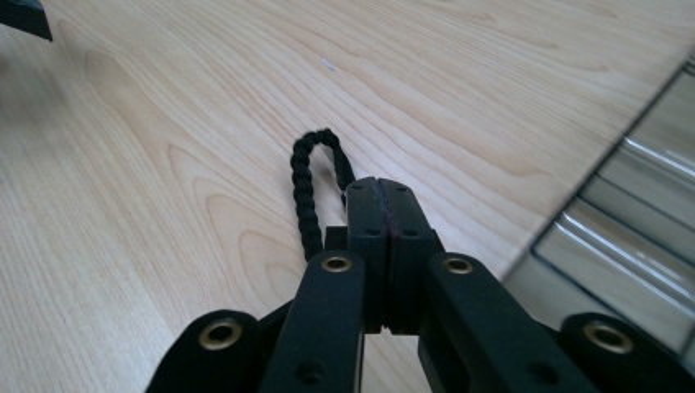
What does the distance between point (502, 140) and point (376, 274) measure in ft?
0.466

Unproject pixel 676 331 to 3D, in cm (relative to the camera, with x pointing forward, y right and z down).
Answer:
(13.3, 12.4, 5.1)

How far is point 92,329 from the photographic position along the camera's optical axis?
146 mm

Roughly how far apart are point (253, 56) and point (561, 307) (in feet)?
0.746

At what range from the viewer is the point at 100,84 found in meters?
0.234

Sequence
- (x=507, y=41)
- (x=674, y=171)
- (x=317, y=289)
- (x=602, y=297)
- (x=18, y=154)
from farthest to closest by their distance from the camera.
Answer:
1. (x=507, y=41)
2. (x=18, y=154)
3. (x=674, y=171)
4. (x=602, y=297)
5. (x=317, y=289)

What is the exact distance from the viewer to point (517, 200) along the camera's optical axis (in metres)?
0.169

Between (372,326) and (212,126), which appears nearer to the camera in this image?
(372,326)

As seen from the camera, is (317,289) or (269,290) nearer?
(317,289)

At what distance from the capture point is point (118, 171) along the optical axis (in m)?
0.193

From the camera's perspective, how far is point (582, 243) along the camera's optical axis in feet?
0.508

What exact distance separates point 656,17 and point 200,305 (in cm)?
33.2

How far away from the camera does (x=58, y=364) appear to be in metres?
0.140

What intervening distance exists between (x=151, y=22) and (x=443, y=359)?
312 mm

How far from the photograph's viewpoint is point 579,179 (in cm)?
17.3

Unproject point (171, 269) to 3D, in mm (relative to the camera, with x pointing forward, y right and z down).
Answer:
(159, -79, 33)

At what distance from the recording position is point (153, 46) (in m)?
0.254

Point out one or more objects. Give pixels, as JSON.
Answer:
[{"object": "cord", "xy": [304, 185]}]
